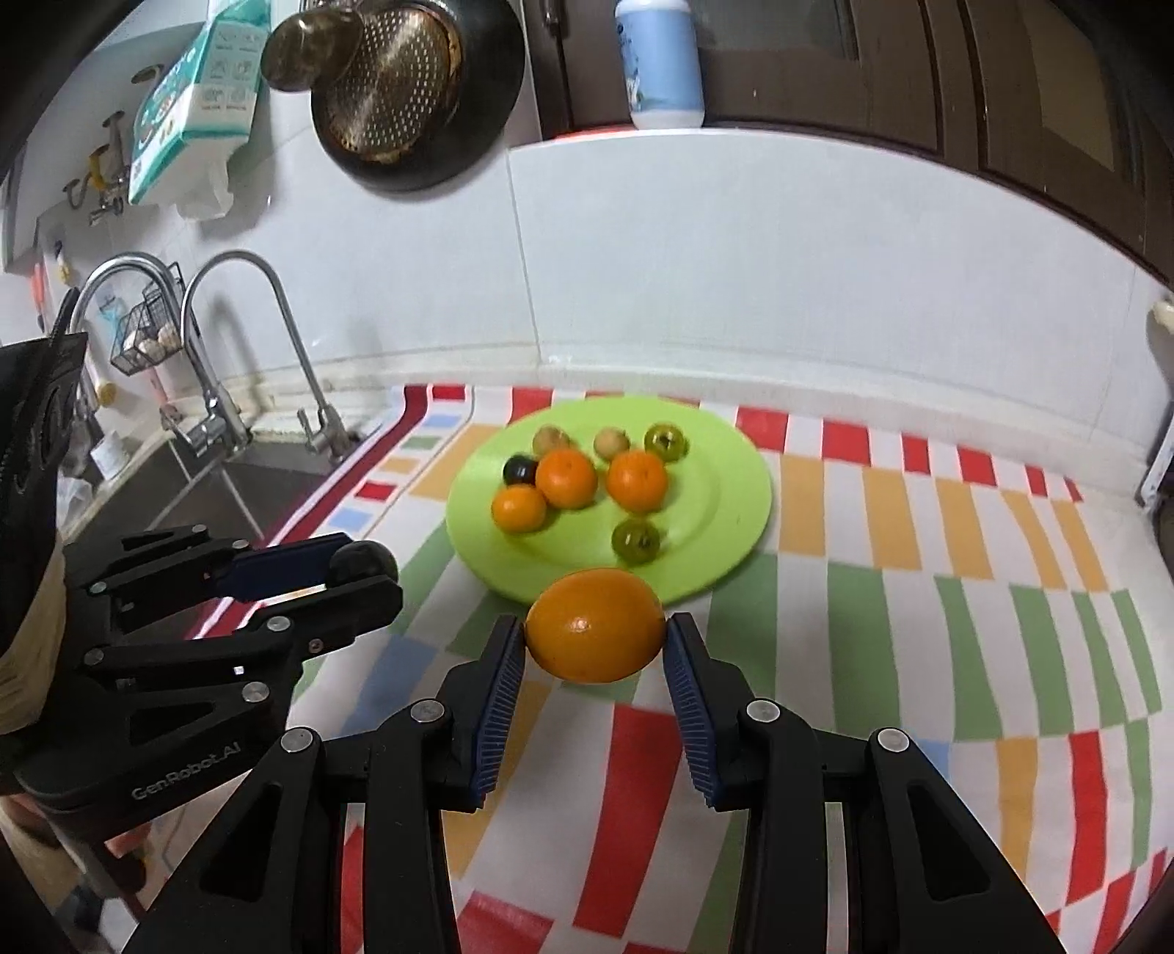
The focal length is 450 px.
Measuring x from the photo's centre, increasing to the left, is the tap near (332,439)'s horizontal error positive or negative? positive
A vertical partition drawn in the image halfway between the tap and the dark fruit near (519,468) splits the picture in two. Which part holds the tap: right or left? left
